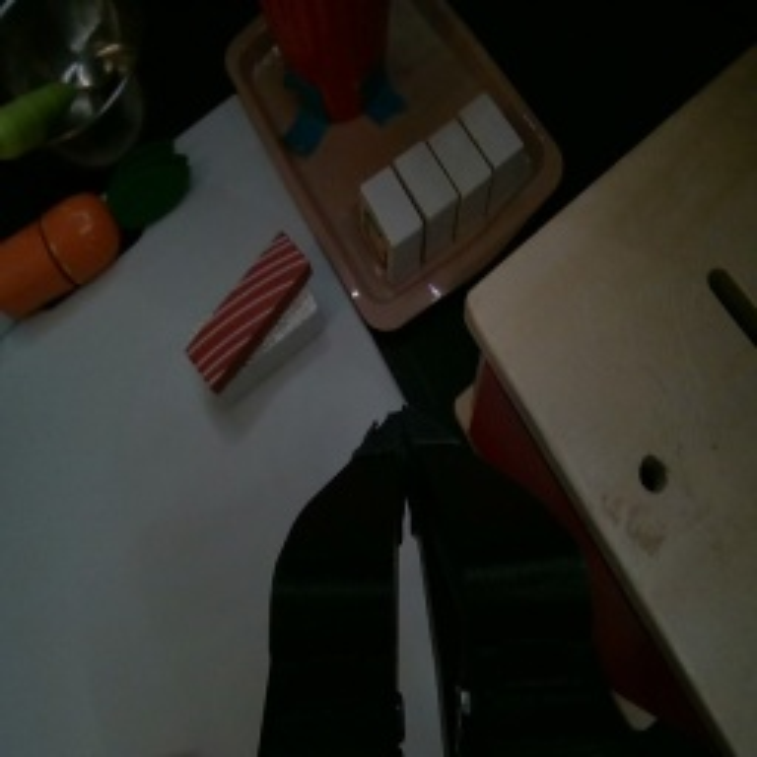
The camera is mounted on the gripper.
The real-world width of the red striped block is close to 0.03 metres.
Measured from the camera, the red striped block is 0.27 metres away.
